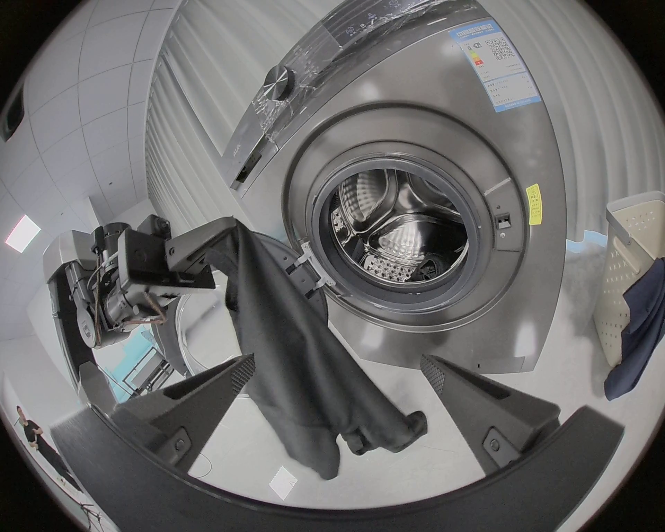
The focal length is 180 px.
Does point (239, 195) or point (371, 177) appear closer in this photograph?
point (239, 195)

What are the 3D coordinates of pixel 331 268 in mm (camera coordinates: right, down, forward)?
(-4, 7, 426)

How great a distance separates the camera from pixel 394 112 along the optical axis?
17.8 centimetres

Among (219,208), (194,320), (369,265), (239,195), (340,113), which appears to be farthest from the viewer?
(219,208)

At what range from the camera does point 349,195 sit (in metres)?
0.62

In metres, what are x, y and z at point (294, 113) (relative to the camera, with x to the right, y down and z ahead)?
(-0.059, -0.238, 0.225)

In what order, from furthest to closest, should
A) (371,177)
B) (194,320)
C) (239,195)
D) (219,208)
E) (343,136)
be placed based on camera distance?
1. (219,208)
2. (371,177)
3. (239,195)
4. (194,320)
5. (343,136)

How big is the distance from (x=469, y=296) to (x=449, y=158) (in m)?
0.24

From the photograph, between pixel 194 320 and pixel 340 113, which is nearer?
pixel 340 113

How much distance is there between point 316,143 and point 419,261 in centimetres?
51.5

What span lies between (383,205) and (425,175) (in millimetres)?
355

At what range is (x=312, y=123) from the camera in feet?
0.75

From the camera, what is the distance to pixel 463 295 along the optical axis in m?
0.28

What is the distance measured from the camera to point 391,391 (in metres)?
0.50

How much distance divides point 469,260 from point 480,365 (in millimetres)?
341

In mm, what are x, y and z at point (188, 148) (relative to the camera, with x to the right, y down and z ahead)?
(-1262, -1023, 1125)

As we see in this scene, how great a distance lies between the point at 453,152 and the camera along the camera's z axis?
17.6cm

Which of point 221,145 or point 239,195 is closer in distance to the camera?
point 239,195

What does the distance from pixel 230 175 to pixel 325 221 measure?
26.6cm

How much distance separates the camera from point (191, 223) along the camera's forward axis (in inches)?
77.17

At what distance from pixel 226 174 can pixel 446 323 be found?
631mm

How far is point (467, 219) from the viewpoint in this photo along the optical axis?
21.2 cm

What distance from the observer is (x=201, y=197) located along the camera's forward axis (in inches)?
57.09
